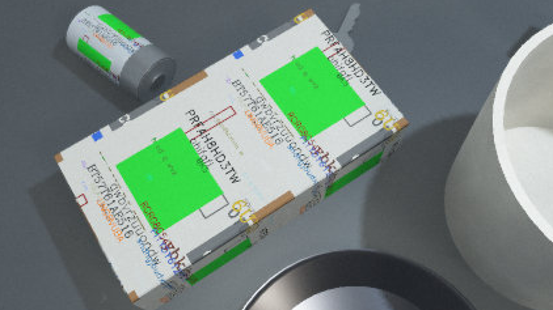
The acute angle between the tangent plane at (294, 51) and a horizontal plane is 0 degrees.
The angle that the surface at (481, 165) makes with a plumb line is 3 degrees.
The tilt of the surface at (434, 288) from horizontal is 26 degrees.
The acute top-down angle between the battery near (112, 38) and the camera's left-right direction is 39 degrees.
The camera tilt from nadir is 22 degrees.
